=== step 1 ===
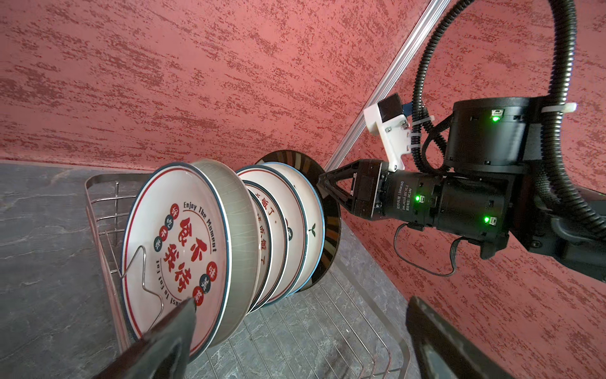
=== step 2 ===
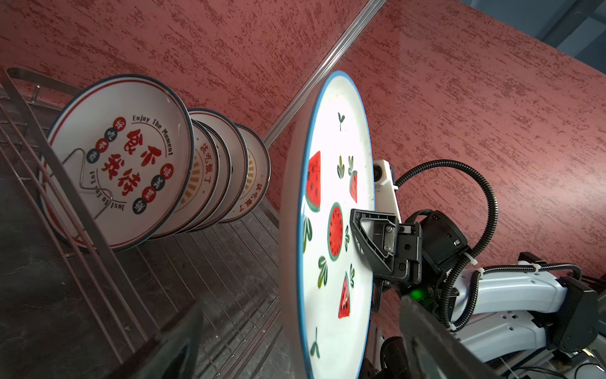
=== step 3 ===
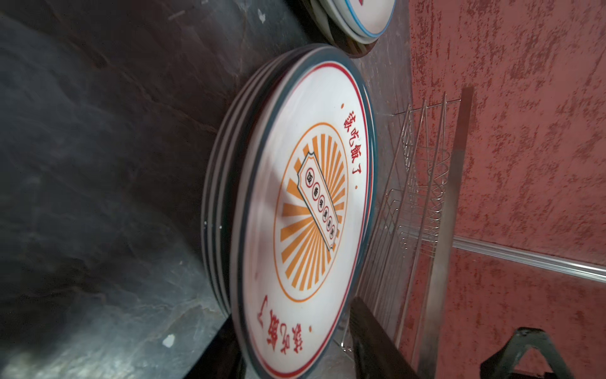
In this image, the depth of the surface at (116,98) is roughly 3.3 inches.
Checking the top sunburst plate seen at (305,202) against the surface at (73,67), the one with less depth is the surface at (73,67).
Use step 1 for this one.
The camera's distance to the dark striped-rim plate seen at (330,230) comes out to 12.5 inches.
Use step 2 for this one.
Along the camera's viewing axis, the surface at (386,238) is 9.4 inches out.
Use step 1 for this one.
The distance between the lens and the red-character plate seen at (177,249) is 10.0 inches.
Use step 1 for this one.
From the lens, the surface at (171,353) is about 3.1 inches away.
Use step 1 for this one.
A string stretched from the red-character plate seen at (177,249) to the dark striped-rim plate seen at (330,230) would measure 8.0 inches.
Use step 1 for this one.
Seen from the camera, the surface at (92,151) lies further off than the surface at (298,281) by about 4.4 inches.
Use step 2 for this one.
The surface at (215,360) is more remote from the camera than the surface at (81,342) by 3.0 inches.
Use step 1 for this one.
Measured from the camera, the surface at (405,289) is 26.9 inches away.
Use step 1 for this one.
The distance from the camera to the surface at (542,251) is 6.8 inches.
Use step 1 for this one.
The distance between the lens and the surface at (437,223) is 8.4 inches.
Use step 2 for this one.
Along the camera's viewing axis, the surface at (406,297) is 3.6 inches out.
